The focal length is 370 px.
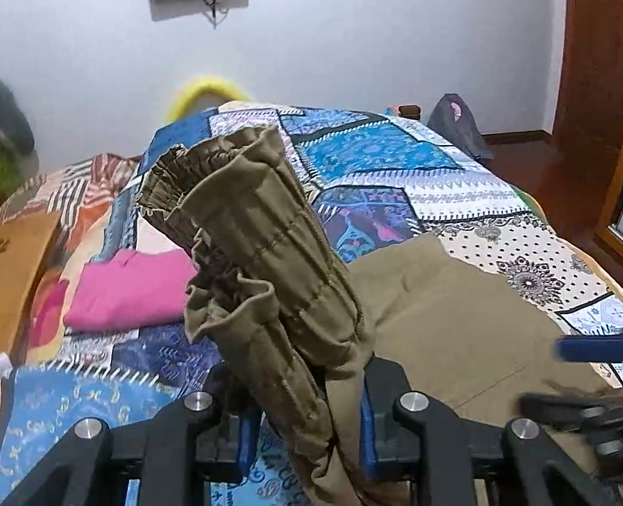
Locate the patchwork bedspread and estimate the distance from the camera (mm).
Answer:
(382, 151), 665 mm

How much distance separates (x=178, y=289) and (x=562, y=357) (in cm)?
40.7

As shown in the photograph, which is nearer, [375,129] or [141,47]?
[375,129]

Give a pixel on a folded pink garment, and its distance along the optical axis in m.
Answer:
(131,289), 0.429 m

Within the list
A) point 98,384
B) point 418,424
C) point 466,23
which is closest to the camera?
point 418,424

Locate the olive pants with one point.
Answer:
(269, 285)

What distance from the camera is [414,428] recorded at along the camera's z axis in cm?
7.4

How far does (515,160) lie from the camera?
6.184ft

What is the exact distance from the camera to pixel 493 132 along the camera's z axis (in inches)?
79.43

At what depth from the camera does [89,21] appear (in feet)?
3.696

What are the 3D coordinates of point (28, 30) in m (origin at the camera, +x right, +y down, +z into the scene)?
(-1.243, -0.965, 1.030)

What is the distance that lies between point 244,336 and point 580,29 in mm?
2519

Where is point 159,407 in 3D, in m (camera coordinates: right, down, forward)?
(-0.142, 0.146, 0.304)

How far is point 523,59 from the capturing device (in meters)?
1.749

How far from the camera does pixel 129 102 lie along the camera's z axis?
139.9cm

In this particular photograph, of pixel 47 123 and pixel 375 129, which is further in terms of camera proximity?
pixel 47 123

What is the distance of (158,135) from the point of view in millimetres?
905

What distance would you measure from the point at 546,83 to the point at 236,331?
264.6cm

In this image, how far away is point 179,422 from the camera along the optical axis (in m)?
0.073

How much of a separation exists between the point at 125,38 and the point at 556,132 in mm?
2536
